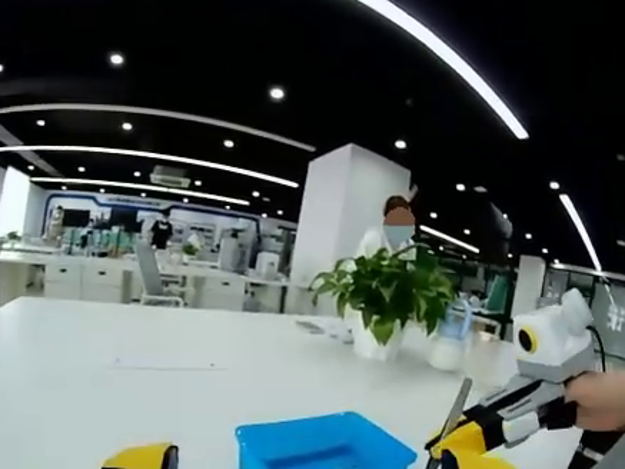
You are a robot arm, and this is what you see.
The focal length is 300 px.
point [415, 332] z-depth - 128 cm
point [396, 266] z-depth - 76 cm
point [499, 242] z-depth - 177 cm
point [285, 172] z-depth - 526 cm
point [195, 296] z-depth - 268 cm
